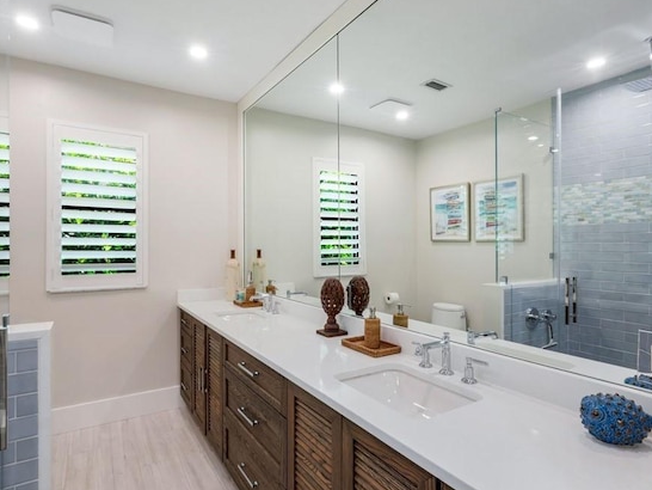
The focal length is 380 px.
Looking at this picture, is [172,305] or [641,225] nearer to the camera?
[641,225]

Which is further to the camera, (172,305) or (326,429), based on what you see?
(172,305)

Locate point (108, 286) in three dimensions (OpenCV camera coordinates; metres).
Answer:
(-1.71, 0.33, 2.92)

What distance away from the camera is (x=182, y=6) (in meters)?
2.12

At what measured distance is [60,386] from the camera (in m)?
2.77

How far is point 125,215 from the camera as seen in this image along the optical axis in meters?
2.99

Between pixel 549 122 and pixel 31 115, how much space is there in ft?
10.7

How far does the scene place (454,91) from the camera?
63.3 inches

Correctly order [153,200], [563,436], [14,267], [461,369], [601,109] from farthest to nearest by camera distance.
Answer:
[153,200], [14,267], [461,369], [601,109], [563,436]

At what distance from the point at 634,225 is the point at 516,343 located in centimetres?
54

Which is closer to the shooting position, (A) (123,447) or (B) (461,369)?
(B) (461,369)

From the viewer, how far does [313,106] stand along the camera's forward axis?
2583 mm

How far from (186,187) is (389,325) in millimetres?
2310

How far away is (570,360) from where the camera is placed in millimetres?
1181

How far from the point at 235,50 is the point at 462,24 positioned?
1634 mm

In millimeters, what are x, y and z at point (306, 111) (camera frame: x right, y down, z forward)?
(-140, -938, 2669)

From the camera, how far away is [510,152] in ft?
4.66

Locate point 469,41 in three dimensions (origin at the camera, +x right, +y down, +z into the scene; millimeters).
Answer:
(590, -834, 1561)

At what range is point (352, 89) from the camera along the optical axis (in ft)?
7.22

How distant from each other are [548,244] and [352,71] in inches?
57.4

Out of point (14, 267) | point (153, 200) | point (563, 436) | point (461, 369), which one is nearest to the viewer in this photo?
point (563, 436)

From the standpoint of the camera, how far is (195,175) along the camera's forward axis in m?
3.34

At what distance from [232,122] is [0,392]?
294cm
